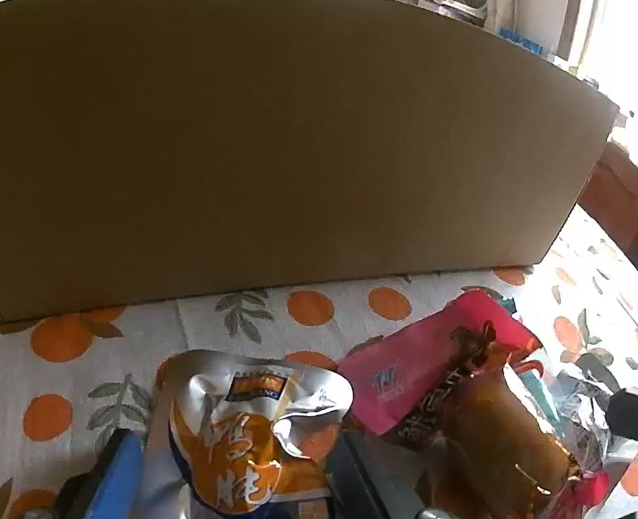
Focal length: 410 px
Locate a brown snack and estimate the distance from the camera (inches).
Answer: [472, 425], 4.4 inches
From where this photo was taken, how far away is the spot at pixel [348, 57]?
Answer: ~4.4 inches
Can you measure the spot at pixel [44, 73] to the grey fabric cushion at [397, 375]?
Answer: grey fabric cushion not found
